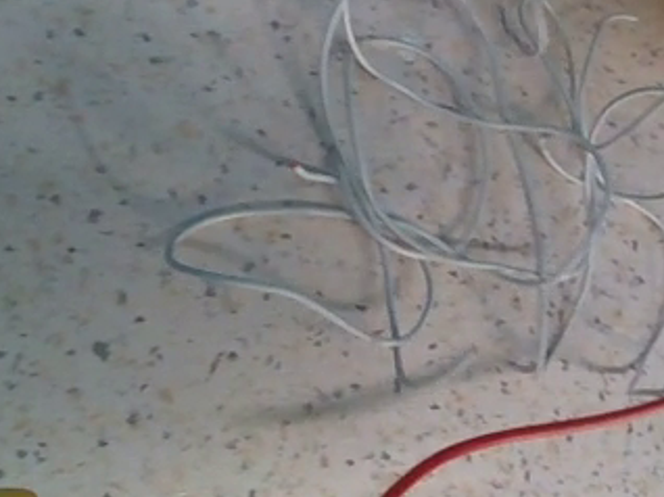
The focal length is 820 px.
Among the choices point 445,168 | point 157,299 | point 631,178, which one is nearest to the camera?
point 157,299

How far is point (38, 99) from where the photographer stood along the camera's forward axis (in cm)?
18.1

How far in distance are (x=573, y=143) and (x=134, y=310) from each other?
147mm

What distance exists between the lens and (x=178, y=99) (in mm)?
195

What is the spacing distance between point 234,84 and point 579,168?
115 millimetres

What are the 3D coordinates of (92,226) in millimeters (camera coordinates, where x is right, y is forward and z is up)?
(-50, 181, 5)

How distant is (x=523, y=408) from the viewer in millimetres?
225

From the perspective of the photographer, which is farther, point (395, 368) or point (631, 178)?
point (631, 178)

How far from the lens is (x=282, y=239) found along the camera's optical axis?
201mm

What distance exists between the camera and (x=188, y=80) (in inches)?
7.76

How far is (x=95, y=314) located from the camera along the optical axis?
0.584 feet

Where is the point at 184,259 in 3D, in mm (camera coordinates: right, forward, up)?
(-32, 189, -3)

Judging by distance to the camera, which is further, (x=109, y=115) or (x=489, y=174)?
(x=489, y=174)

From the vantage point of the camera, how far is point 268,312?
196 mm

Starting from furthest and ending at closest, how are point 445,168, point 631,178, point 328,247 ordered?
point 631,178, point 445,168, point 328,247

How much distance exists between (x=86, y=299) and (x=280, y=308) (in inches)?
1.72

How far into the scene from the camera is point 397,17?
0.230 m

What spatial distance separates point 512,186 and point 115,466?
0.133 meters

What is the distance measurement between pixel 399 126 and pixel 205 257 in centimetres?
6.7

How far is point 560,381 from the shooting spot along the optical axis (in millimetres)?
233

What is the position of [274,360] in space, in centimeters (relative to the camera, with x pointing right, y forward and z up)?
(-1.3, 19.4, -2.6)

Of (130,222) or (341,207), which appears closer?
(130,222)

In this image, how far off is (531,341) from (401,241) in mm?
51
